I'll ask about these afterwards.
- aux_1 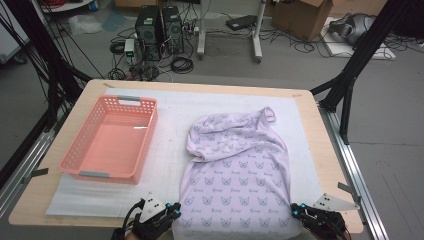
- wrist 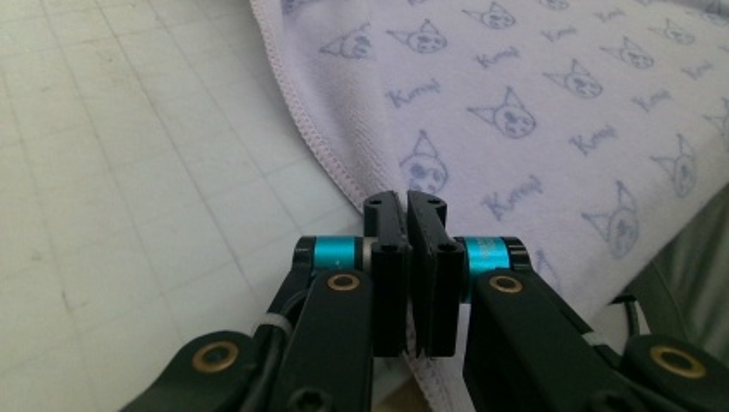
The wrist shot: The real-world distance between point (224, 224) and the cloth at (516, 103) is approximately 13.3 centimetres.
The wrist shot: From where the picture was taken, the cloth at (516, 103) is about 16.6 centimetres away.
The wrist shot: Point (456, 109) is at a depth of 15.7 centimetres.
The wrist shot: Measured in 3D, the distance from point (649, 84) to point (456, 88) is 11.2 centimetres.
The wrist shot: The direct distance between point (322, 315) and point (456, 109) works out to 12.1 centimetres.
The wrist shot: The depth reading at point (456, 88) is 16.5 centimetres.
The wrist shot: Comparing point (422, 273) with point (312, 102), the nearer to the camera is point (422, 273).
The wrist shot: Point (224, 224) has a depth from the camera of 11.3 centimetres.
